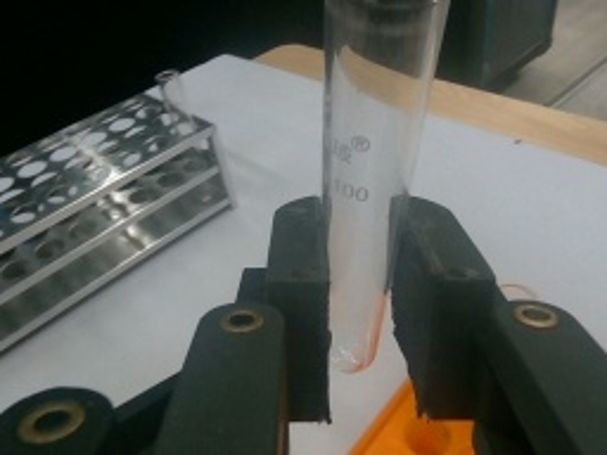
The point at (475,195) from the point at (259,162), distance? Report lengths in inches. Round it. Just about 7 inches.
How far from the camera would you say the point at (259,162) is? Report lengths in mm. 459 millimetres.
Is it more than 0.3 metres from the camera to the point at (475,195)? yes
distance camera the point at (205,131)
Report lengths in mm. Approximately 367 millimetres.
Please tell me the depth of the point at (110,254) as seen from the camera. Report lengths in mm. Somewhere near 357 millimetres.
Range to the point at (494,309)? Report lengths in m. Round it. Looks like 0.08 metres.
